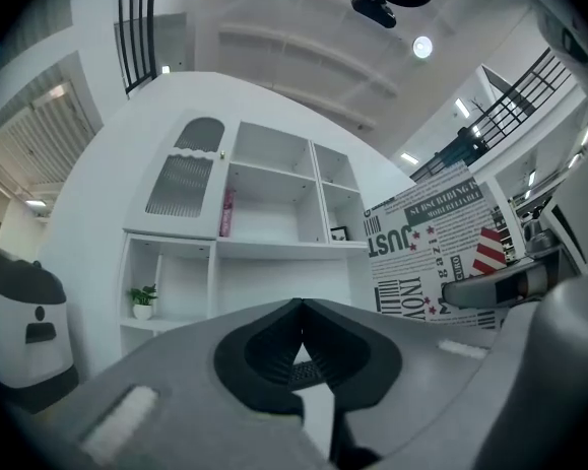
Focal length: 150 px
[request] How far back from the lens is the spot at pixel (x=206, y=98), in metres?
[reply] about 1.062m
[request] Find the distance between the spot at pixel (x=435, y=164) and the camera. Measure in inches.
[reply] about 121.1in
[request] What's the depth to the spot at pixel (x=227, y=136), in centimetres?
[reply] about 56.7cm
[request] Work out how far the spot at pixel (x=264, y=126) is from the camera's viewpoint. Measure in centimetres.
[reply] about 69.4cm
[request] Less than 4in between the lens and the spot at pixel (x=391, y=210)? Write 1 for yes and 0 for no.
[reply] 0
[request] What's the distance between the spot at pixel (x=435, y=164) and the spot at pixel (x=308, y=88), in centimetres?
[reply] about 405.2cm
